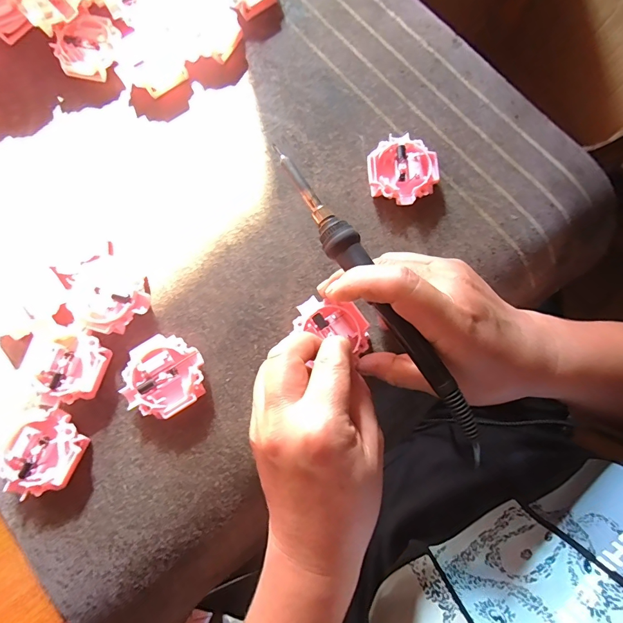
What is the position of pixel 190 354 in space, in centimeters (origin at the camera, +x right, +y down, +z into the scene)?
(-8.5, 3.0, 26.1)

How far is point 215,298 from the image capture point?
278 millimetres

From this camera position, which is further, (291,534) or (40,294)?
(40,294)

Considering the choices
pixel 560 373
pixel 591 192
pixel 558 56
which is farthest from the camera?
pixel 558 56

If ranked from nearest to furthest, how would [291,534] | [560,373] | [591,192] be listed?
1. [291,534]
2. [560,373]
3. [591,192]

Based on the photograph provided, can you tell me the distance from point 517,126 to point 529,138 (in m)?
0.014

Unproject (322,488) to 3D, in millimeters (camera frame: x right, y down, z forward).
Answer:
(5, 90, 191)

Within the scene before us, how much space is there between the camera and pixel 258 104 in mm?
310

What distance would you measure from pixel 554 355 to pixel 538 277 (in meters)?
0.092

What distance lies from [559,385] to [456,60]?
0.275 meters

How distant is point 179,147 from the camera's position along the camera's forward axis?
30.6 centimetres

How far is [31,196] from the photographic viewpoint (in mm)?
294

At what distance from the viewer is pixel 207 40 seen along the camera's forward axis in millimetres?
312

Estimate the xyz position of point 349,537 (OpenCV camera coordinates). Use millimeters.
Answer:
(21, 125, 207)

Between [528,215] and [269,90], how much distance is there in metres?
0.232

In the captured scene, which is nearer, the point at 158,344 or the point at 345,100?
the point at 158,344

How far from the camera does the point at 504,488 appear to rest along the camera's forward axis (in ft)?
0.994

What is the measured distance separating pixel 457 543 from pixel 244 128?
367mm

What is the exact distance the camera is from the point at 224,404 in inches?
10.38

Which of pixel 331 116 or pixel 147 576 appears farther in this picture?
pixel 331 116

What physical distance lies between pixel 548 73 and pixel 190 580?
0.922 meters

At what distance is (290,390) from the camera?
207 millimetres

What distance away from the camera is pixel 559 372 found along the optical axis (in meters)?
0.229
